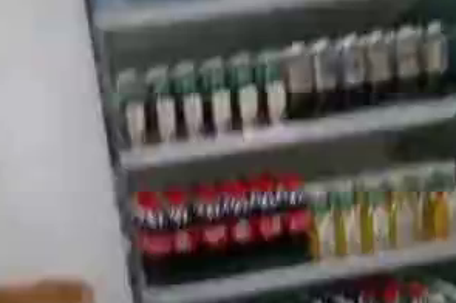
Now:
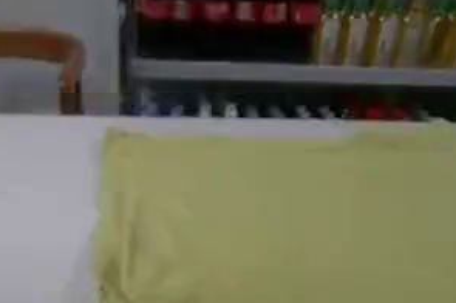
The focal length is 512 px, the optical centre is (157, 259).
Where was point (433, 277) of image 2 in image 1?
out of view
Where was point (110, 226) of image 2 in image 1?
out of view
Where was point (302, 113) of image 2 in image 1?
out of view
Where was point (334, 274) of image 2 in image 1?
out of view
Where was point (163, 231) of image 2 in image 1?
out of view
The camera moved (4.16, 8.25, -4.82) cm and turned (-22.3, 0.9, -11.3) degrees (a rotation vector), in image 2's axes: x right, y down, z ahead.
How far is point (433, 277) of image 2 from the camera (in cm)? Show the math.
Match in image 1: out of view, so can't triangulate
Depth by eye ≈ 32.8 cm
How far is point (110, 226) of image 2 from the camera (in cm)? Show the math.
Match in image 1: out of view, so can't triangulate
Depth by eye ≈ 37.3 cm
